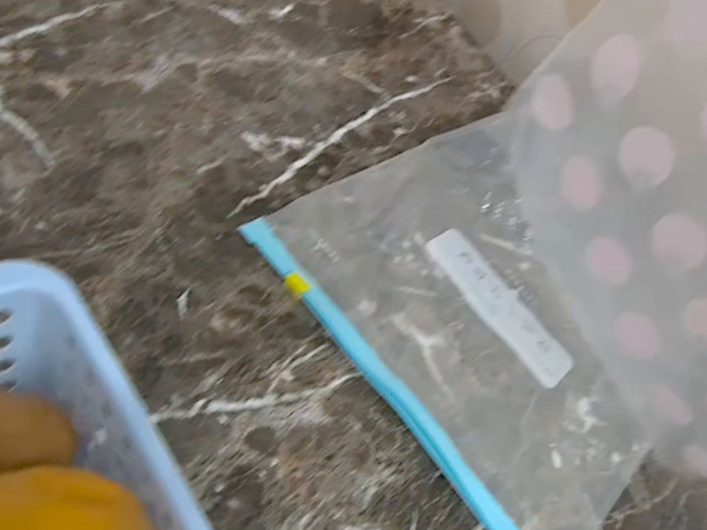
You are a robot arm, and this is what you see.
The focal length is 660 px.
The z-distance from the camera to pixel (422, 354) is 0.402 metres.
Pixel (384, 181) appears at a camera distance of 0.467 metres.
The vector from pixel (11, 483) to pixel (384, 181) has a length of 0.314 metres.
Going straight from pixel (422, 354) to pixel (61, 169) covers 0.230 metres.
